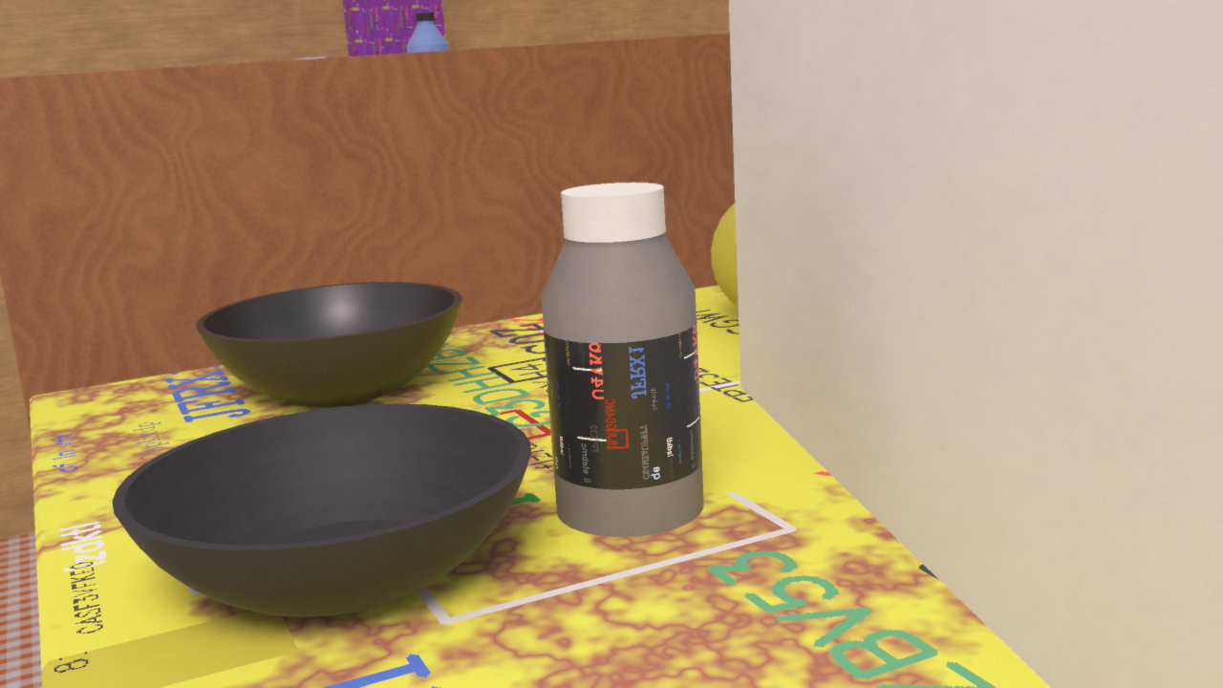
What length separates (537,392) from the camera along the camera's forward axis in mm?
503

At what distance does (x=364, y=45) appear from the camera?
2221mm

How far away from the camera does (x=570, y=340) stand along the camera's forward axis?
0.343m

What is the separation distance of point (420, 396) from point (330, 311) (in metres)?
0.085

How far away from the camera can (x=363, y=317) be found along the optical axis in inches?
22.18

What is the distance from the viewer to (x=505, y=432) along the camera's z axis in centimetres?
35.3

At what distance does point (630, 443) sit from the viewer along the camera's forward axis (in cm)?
34.6

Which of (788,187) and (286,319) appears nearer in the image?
(788,187)

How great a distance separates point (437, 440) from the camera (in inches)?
14.75

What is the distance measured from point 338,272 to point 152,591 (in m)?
0.507

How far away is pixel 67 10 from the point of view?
236.3 centimetres

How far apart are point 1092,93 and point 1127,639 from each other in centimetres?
10.4

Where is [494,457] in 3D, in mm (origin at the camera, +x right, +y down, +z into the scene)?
(-35, 34, 356)

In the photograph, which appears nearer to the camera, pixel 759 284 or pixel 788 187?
pixel 788 187

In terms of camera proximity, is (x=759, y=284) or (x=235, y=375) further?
(x=235, y=375)

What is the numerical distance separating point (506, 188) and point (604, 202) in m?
0.540

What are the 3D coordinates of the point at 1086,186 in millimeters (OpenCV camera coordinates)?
(91, -30, 229)

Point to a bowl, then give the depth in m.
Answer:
(325,500), 0.371 m
